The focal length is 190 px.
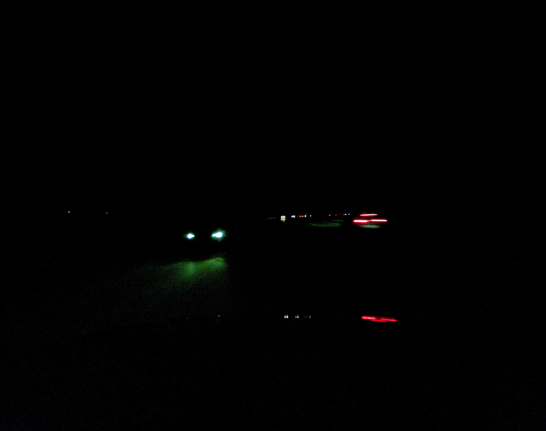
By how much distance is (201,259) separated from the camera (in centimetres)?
770

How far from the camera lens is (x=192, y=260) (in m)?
7.64

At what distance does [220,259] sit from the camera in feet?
24.4

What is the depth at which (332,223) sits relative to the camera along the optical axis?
25.5 meters

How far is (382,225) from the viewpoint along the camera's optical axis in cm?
1187

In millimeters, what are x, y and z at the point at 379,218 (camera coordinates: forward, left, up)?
(12046, -6627, -49)

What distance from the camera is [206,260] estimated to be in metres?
7.45

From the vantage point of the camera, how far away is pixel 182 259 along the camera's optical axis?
305 inches

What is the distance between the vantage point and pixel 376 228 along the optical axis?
11.9m

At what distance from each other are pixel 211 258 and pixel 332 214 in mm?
28693

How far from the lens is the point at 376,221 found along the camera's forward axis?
1190 cm

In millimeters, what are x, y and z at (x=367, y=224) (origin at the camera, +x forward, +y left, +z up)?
(12360, -5997, -437)

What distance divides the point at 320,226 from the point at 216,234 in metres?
13.7

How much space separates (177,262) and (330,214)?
29.7m

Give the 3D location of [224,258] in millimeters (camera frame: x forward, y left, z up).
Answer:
(7578, 1971, -1627)
